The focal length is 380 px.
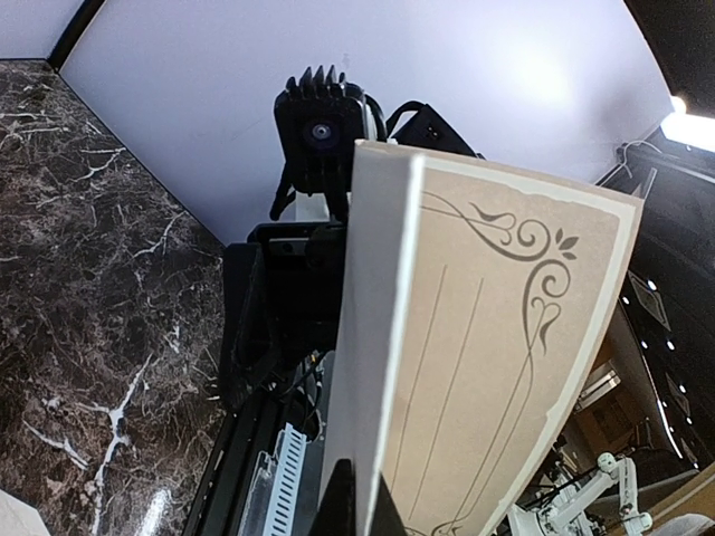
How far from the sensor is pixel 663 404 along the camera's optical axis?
374.1 centimetres

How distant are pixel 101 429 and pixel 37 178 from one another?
35.0 cm

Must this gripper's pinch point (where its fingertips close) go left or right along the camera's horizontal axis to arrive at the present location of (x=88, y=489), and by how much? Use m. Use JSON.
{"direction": "left", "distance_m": 0.228}

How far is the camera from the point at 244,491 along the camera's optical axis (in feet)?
1.22

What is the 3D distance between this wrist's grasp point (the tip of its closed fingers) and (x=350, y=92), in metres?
0.13

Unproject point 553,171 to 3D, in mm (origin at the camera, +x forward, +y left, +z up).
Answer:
(666, -405, 193)

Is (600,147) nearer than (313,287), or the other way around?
(313,287)

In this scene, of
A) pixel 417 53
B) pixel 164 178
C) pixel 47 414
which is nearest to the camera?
pixel 47 414

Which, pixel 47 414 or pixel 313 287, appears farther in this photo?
pixel 47 414

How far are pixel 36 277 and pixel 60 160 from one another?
0.762ft

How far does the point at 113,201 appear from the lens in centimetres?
50.5

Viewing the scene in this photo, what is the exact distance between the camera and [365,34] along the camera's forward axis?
0.59m

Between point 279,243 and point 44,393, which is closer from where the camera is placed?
point 279,243

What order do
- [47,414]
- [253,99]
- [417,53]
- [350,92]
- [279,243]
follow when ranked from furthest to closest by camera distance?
[253,99] → [417,53] → [47,414] → [279,243] → [350,92]

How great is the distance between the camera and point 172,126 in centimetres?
66.8

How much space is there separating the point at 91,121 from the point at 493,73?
0.74 metres

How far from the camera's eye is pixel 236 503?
0.35 metres

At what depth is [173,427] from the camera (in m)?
0.36

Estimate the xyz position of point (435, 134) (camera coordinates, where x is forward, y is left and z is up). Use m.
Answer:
(0.236, -0.057, 0.088)

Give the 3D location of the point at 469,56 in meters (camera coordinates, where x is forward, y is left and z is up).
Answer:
(0.592, -0.218, 0.382)

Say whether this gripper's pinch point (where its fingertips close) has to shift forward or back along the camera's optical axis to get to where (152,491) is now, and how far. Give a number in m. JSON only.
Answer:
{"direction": "back", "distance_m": 0.021}

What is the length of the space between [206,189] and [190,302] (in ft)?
0.96

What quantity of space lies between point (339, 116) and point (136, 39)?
2.417ft

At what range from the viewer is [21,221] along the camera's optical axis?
0.34 meters

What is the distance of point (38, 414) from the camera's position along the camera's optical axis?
246 millimetres

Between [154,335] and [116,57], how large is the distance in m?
0.60

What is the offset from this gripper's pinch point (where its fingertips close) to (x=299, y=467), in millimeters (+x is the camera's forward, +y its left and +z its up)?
(372, 67, -210)
